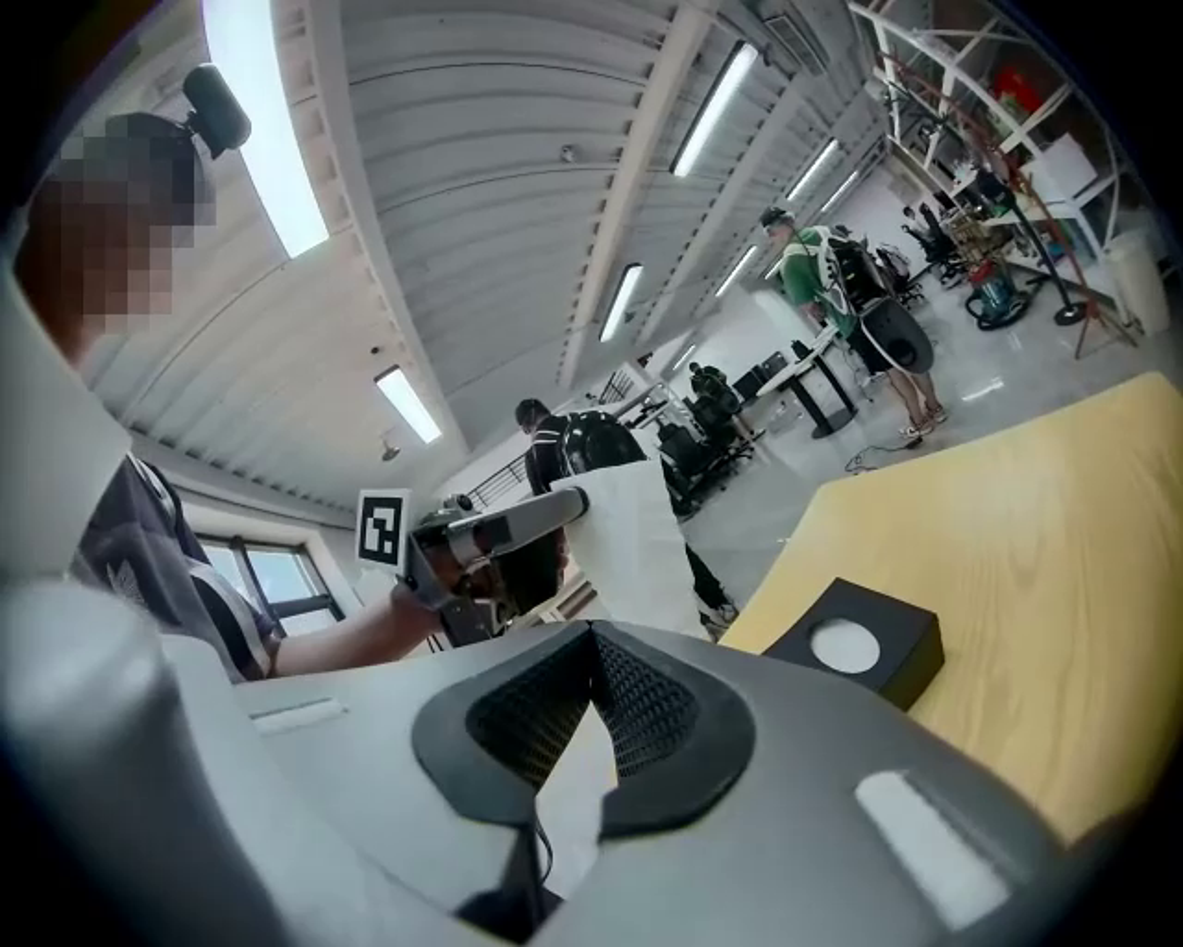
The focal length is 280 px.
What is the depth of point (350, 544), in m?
2.610
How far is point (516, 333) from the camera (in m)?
2.641
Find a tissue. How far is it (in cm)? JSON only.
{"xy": [636, 539], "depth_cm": 20.7}
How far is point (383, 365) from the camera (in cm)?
178.8
